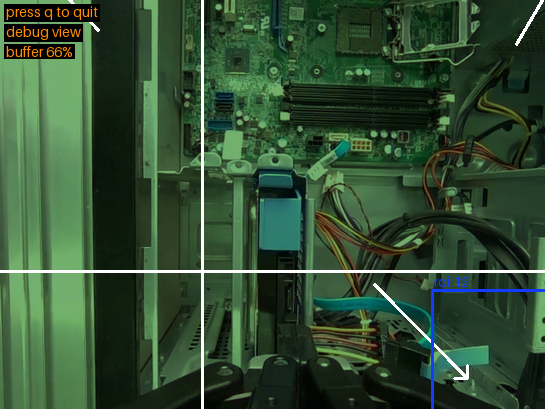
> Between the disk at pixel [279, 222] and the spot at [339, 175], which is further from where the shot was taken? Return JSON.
{"estimate": "spot at [339, 175]"}
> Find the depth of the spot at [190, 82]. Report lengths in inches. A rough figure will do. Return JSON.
{"estimate_in": 12}
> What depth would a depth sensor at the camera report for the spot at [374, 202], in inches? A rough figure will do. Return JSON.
{"estimate_in": 13}
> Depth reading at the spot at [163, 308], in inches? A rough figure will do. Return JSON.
{"estimate_in": 10}
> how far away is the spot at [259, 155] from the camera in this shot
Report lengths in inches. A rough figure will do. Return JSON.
{"estimate_in": 12}
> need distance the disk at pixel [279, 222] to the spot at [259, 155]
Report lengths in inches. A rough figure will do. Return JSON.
{"estimate_in": 6}
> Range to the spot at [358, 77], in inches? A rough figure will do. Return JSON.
{"estimate_in": 12}
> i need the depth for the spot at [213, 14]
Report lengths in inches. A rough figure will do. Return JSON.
{"estimate_in": 12}
